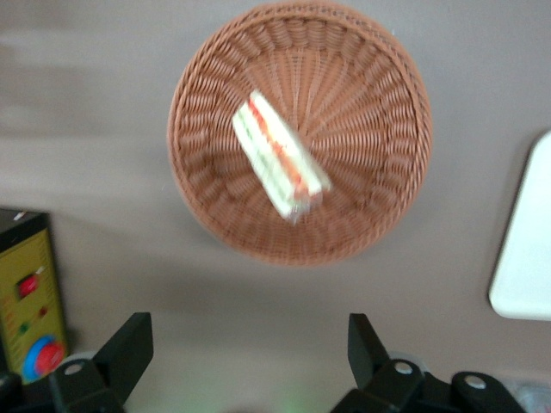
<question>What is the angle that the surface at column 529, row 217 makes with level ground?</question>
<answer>0°</answer>
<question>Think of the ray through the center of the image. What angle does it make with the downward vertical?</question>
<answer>19°</answer>
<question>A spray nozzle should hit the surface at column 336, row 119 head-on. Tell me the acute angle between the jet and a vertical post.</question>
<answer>3°</answer>
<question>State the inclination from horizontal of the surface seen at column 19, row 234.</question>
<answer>88°</answer>
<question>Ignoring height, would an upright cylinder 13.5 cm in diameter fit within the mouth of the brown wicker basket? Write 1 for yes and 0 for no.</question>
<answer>1</answer>
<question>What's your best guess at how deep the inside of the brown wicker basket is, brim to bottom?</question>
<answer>4.3 cm</answer>
